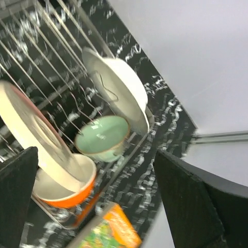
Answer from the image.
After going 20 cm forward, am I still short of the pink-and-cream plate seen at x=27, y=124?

no

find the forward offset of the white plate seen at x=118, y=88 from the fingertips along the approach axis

around 25.4 cm

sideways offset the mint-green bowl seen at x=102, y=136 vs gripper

right 1.6 cm

